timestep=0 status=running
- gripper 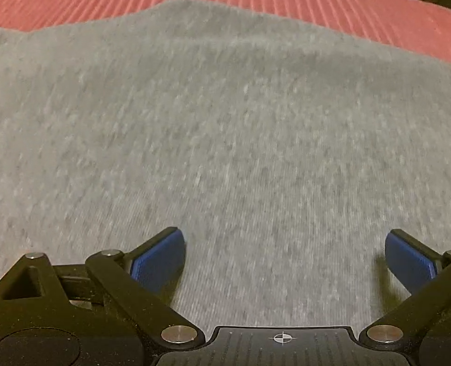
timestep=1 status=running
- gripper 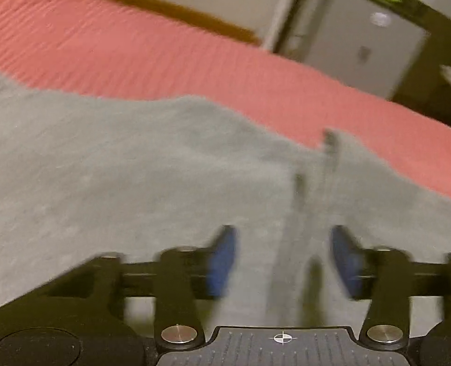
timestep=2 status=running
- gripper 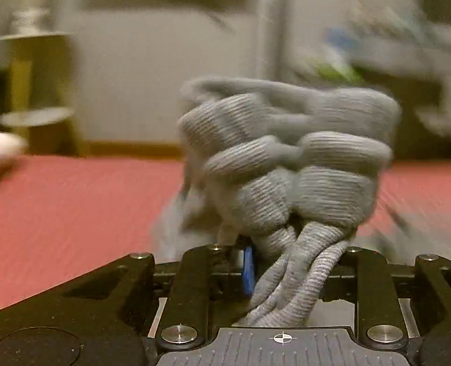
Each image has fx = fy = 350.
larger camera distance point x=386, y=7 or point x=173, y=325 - point x=386, y=7
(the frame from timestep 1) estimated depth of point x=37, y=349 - 57 mm
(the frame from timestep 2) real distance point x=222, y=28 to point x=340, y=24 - 596 mm
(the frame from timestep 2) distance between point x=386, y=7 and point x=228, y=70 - 904 mm
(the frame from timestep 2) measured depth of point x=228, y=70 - 1752 mm
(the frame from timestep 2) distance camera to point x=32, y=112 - 1614 mm
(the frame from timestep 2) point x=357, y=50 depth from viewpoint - 1474 mm
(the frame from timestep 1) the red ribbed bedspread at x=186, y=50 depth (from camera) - 381 mm
